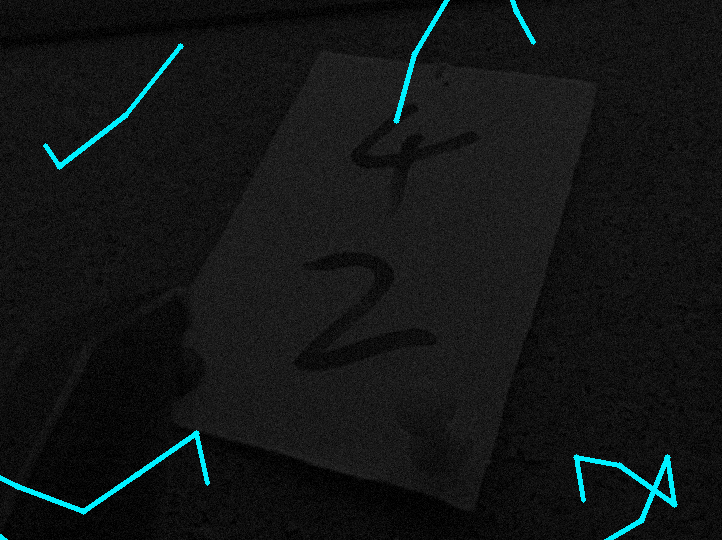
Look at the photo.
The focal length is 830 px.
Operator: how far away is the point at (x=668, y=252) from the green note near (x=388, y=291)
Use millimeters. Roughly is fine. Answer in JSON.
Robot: {"result_mm": 42}
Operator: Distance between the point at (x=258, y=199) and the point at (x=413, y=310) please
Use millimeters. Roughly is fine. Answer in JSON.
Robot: {"result_mm": 36}
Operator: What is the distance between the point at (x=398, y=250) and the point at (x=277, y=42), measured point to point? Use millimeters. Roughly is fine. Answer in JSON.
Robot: {"result_mm": 62}
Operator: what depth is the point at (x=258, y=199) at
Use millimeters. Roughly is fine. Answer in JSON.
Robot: {"result_mm": 141}
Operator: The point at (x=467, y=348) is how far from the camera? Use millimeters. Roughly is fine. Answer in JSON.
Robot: {"result_mm": 118}
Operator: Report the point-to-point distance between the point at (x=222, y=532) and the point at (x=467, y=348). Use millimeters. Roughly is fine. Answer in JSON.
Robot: {"result_mm": 42}
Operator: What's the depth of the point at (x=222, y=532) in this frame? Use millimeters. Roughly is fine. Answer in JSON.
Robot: {"result_mm": 107}
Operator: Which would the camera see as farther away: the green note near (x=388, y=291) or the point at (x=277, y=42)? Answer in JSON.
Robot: {"result": "point at (x=277, y=42)"}
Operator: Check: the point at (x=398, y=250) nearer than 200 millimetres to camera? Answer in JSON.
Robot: {"result": true}
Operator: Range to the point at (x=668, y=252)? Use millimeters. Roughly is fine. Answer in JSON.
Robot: {"result_mm": 123}
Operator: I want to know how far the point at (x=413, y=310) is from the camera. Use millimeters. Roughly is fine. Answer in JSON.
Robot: {"result_mm": 123}
